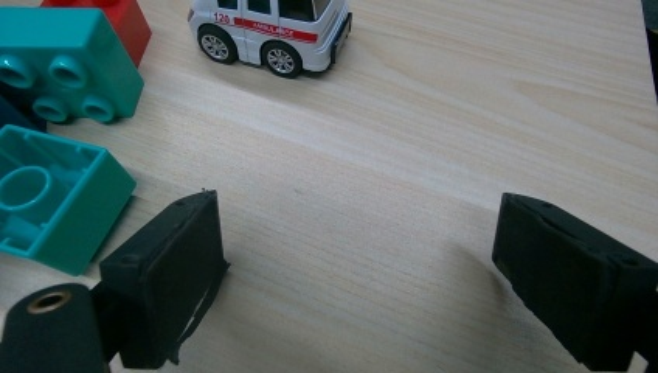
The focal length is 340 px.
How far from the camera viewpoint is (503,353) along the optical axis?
92 millimetres

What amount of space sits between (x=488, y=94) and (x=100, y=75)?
14.4 cm

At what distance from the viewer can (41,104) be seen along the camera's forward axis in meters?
0.114

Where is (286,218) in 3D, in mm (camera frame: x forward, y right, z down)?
(109, -14, 10)

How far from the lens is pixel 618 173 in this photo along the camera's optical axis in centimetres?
12.3

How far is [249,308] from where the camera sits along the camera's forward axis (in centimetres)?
9.5

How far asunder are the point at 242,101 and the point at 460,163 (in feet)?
0.282

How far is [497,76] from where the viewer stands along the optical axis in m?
0.145

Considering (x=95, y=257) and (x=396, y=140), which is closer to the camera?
(x=95, y=257)

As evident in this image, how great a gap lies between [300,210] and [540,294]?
69 mm

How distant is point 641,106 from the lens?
14.0 cm

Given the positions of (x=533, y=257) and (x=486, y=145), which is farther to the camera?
(x=486, y=145)

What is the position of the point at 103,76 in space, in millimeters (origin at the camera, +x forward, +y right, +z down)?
(109, -74, -36)

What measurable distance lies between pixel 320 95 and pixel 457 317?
9.3cm

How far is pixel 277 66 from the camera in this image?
0.136 metres

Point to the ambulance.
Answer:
(272, 30)

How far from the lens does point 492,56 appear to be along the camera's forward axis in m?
0.152

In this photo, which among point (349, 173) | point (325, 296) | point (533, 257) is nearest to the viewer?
point (533, 257)
